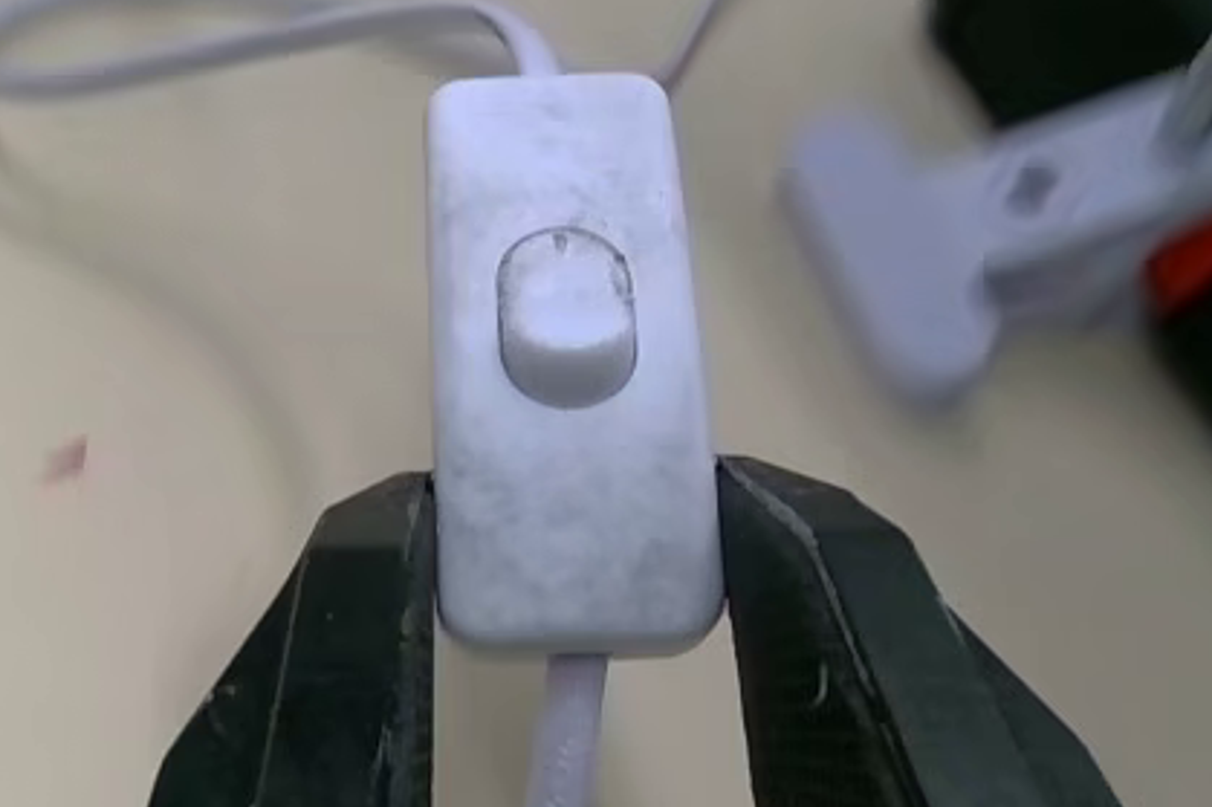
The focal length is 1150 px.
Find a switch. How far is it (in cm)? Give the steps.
Location: (553, 386)
Edges: (498, 318), (634, 318)
Apparent span = 634 - 498 = 136 px
True span ≈ 1.1 cm
Distance from the camera = focal length × true span / apparent span = 1150 × 1.1 / 136 = 9.3 cm
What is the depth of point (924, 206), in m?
0.249
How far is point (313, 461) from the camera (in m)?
0.182
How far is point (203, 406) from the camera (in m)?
0.181
